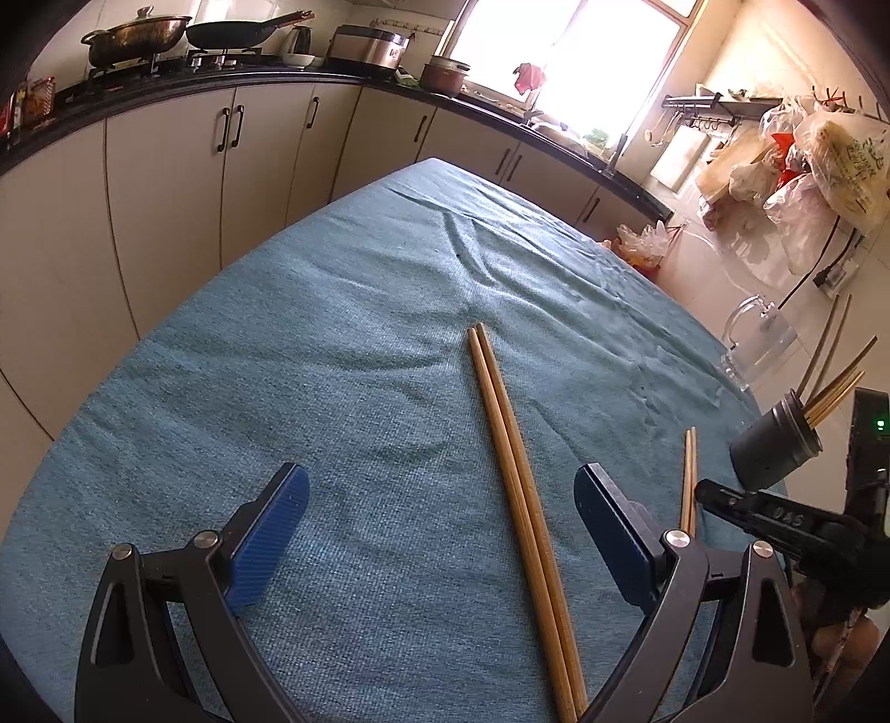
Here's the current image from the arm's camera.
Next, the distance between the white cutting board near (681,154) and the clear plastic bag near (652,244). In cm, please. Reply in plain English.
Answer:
I'd say 63.0cm.
